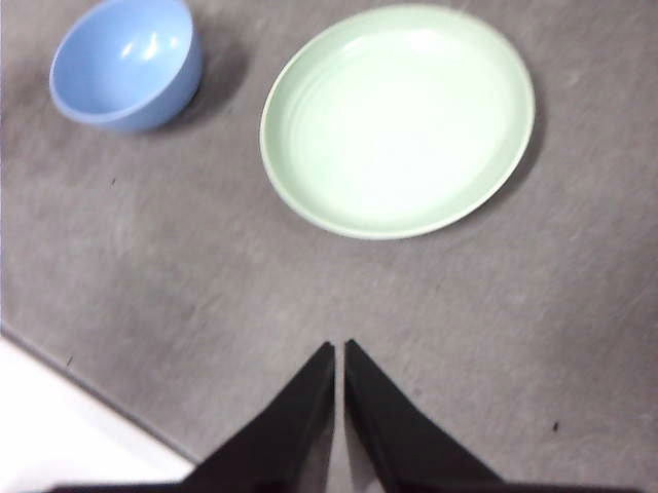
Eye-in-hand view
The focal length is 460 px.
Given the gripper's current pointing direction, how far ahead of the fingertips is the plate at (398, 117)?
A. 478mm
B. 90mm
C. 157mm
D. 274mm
D
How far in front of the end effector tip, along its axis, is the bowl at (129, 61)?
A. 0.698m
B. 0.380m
B
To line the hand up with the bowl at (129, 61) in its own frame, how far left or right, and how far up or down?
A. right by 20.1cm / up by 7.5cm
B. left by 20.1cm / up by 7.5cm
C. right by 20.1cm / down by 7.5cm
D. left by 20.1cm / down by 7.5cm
B
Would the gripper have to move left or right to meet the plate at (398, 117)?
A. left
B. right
B
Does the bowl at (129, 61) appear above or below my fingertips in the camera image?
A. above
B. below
A
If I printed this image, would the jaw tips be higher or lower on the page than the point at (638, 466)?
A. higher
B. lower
A
